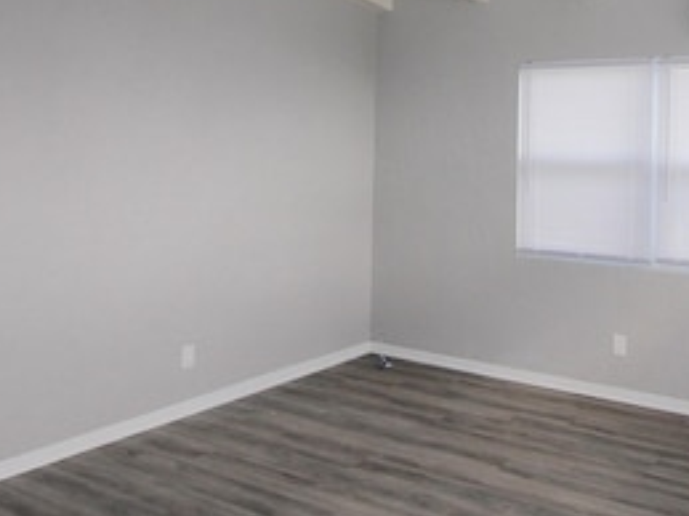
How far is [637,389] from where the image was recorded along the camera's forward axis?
420 cm

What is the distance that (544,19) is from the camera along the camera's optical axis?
4374mm

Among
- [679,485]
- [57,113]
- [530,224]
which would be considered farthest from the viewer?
[530,224]

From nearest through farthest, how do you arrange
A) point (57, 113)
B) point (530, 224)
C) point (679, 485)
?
point (679, 485) → point (57, 113) → point (530, 224)

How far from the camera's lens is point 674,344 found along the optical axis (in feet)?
13.1

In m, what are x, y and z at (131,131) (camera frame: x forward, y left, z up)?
(4.05, 1.05, 0.68)

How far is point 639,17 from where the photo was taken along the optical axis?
12.9 ft

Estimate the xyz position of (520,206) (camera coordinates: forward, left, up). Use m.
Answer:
(4.66, -1.16, 0.34)

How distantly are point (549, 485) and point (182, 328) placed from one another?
2.19 m

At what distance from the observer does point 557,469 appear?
3.46 metres

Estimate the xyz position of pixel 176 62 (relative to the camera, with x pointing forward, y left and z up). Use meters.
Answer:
(4.18, 0.87, 1.09)

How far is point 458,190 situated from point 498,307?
84 cm

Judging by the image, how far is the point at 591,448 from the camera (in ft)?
12.0

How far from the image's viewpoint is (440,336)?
516 cm

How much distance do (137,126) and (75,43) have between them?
499 millimetres

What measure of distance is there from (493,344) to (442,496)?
173cm

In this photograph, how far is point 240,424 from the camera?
4318mm

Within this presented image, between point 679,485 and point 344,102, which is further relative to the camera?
point 344,102

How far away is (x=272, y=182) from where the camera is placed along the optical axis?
15.7 ft

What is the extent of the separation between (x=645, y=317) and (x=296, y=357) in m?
2.27

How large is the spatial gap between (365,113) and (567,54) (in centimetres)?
161

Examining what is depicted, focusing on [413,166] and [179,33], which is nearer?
[179,33]

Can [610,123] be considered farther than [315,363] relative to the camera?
No
